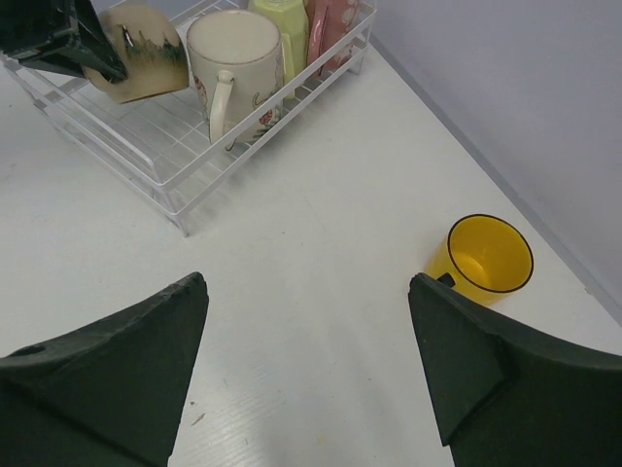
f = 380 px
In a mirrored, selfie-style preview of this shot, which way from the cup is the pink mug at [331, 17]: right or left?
Left
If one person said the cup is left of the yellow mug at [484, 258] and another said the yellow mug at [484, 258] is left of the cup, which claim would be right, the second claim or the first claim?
The first claim
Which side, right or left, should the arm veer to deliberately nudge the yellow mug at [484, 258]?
Right
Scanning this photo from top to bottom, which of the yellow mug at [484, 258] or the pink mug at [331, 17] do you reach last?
The yellow mug
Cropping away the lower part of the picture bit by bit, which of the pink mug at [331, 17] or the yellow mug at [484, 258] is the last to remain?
The pink mug
